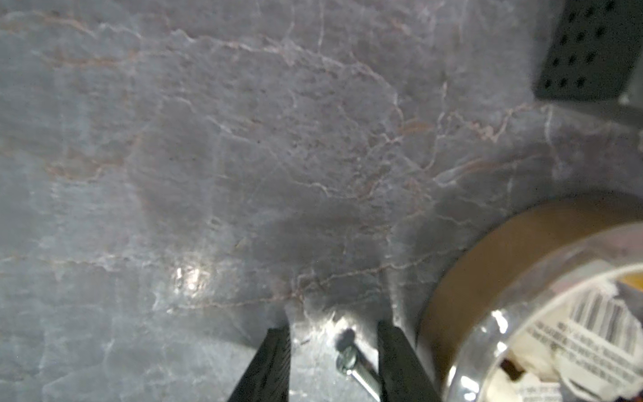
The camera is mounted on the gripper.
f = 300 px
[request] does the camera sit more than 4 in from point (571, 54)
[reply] No.
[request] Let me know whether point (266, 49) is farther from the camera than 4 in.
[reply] No.
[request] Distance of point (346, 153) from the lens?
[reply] About 3.2 in.
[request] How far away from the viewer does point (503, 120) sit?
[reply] About 3.1 in.
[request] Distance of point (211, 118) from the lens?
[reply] About 3.1 in.
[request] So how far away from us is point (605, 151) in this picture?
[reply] About 3.2 in.
